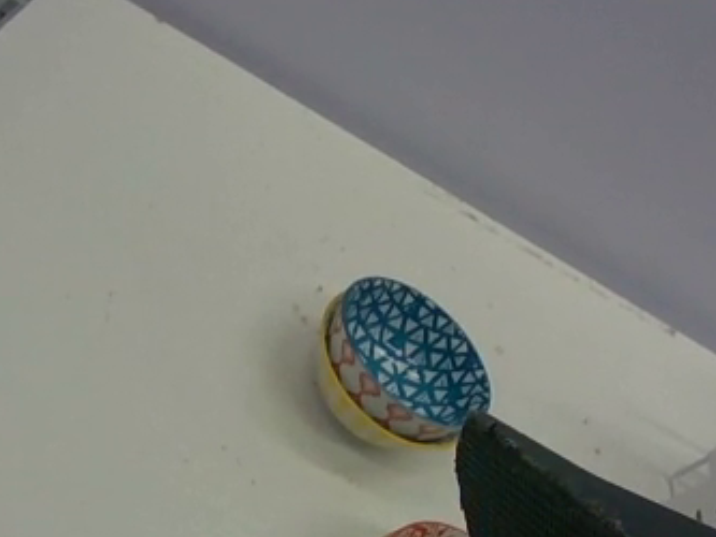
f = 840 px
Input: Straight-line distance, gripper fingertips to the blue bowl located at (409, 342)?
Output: 17.7 in
